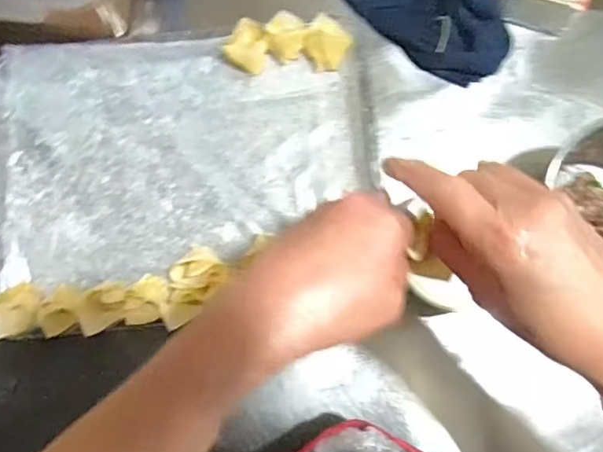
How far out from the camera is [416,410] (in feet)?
1.592

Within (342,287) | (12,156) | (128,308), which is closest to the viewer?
(342,287)

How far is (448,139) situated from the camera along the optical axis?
53.2 centimetres

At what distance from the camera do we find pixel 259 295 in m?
0.255

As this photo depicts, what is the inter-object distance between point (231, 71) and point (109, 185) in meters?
0.167

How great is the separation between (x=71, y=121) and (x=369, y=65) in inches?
11.96

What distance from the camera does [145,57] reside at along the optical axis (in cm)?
53.9

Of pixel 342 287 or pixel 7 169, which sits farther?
pixel 7 169

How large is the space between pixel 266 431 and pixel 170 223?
0.217 m

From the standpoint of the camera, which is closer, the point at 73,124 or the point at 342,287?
the point at 342,287

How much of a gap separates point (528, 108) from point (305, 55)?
227 mm

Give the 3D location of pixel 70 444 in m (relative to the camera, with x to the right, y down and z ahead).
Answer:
(-0.118, 0.112, 0.273)

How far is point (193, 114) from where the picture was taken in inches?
21.13

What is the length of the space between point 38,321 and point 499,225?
16.75 inches

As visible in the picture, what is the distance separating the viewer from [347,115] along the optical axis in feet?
1.713

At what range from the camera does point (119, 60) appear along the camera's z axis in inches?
21.26

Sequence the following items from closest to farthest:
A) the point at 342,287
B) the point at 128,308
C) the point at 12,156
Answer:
the point at 342,287
the point at 128,308
the point at 12,156

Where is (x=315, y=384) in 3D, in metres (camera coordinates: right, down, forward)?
(0.013, 0.146, 0.495)

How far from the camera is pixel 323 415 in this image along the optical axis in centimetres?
49.1

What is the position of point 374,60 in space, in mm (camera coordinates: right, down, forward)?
(71, -160, 518)

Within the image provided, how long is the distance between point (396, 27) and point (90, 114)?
12.38 inches

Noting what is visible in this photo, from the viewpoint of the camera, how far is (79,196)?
531mm

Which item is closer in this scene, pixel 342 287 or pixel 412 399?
pixel 342 287
